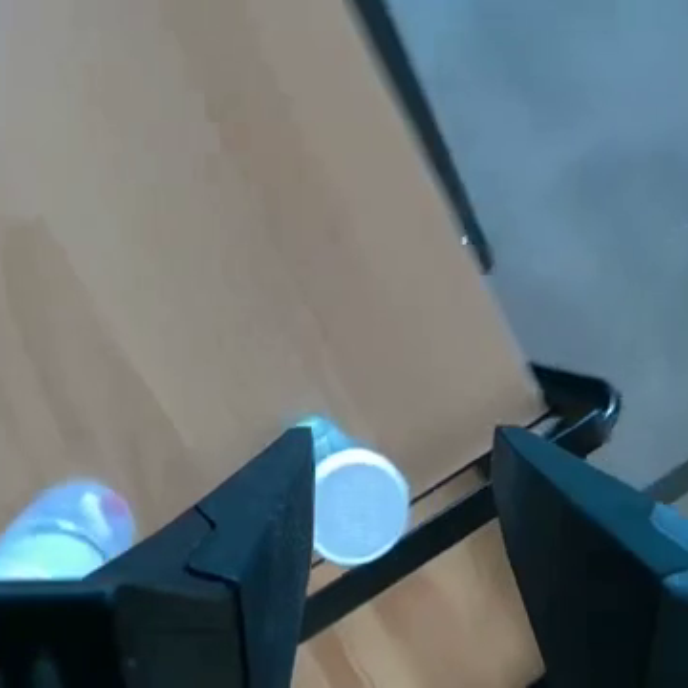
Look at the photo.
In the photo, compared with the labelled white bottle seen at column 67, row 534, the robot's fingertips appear higher.
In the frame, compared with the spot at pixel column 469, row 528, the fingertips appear higher.
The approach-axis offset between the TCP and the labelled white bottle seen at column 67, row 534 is 3.3 cm.
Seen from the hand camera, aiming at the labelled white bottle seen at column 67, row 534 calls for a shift down.
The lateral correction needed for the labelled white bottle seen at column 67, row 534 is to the left.
